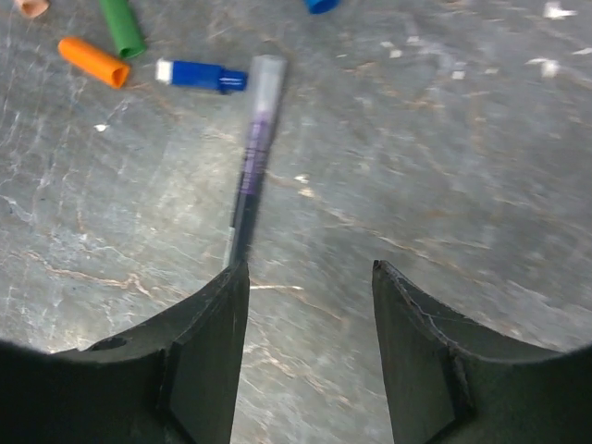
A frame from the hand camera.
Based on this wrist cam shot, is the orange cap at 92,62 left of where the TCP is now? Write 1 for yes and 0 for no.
1
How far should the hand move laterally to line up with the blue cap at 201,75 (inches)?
2.0 inches left.
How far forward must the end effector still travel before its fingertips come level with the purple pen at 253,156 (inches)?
The purple pen at 253,156 is 2.7 inches ahead.
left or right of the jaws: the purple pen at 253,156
Left, no doubt.
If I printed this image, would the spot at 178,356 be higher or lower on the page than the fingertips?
The spot at 178,356 is lower in the image.
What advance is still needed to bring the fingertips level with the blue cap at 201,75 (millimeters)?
Close to 89 millimeters.
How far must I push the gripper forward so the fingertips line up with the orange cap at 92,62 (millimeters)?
99 millimeters along the approach axis.
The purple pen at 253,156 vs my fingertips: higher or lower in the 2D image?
In the 2D image, the purple pen at 253,156 appears higher than the fingertips.
